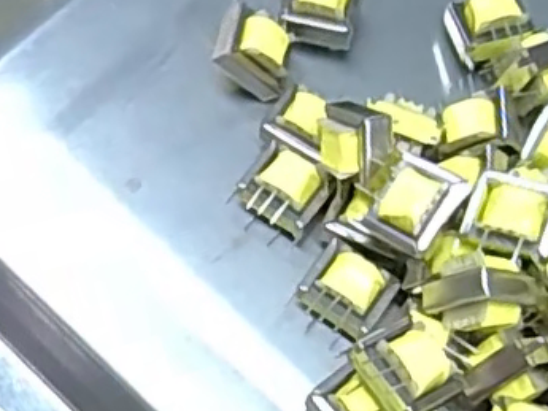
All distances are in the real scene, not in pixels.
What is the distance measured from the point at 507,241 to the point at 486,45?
2.50 inches

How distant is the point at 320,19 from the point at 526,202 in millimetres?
77

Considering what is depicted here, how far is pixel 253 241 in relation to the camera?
0.227m

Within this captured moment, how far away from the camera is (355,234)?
0.715 ft

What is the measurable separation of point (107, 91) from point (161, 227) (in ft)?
0.138

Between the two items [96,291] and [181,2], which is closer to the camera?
[96,291]

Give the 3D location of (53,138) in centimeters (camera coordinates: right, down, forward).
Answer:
(-5.8, -1.7, 23.9)

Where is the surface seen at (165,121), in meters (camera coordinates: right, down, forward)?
(-0.029, -0.022, 0.240)

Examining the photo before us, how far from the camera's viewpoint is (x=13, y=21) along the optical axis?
244 millimetres

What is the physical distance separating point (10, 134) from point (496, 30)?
0.425 ft

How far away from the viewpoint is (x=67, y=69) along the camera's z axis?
24.6 centimetres

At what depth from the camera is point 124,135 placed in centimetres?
23.8

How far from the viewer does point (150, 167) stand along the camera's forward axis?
234mm

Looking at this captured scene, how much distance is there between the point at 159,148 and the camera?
0.236 m

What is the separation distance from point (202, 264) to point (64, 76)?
6.6 centimetres

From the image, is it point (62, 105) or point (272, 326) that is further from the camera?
point (62, 105)

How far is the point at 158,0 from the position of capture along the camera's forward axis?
0.256 meters

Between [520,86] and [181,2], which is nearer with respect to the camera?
[520,86]

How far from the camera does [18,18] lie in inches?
9.64

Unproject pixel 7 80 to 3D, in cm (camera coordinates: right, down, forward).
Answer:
(-7.1, -3.3, 24.4)

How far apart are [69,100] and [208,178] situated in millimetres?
44
